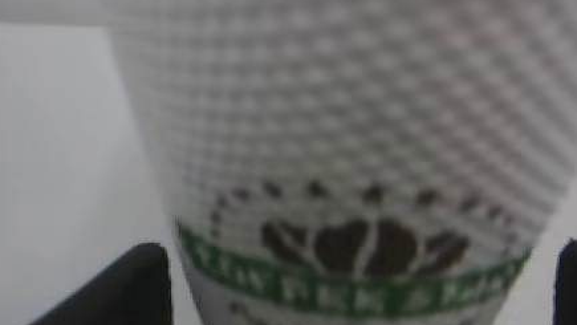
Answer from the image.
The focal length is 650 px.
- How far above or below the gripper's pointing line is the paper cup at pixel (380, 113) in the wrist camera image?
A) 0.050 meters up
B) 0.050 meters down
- A
